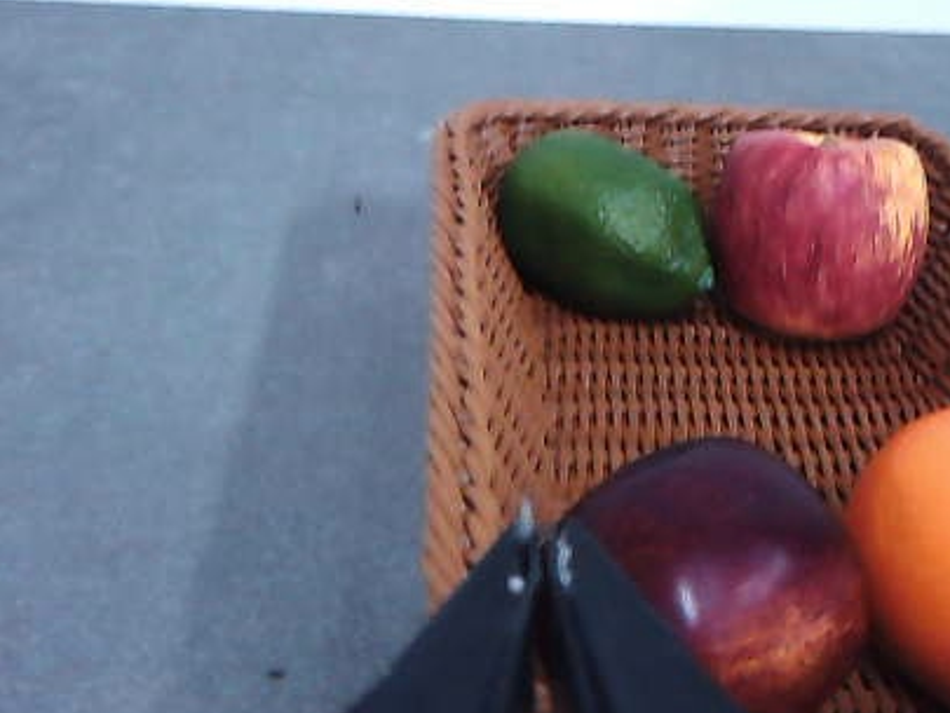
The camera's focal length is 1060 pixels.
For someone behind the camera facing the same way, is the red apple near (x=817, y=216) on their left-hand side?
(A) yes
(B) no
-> (B) no
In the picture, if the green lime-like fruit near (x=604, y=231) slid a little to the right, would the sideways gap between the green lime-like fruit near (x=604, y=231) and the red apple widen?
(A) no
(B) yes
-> (A) no
